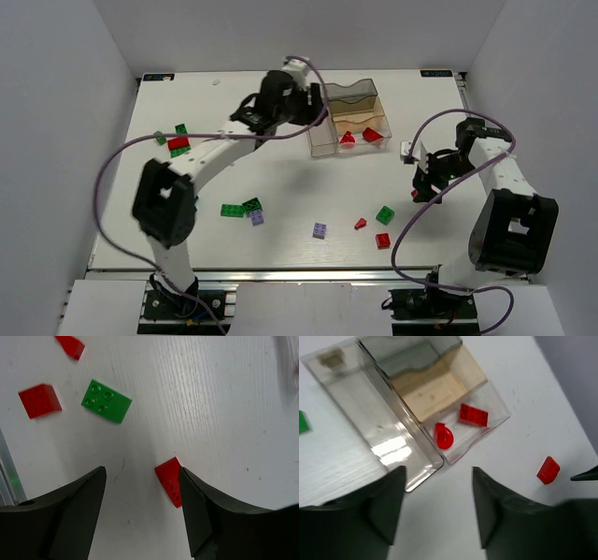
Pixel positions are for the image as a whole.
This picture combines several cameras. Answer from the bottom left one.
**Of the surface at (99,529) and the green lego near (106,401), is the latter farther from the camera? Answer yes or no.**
No.

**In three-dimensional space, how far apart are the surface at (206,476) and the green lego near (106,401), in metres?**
Approx. 0.155 m.

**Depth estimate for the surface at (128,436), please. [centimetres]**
Approx. 22.9 cm.

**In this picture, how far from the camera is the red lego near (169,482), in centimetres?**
Approx. 22.2 cm.

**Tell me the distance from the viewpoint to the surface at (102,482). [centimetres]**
Approx. 14.3 cm.

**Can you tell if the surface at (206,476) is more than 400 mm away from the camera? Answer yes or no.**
No.

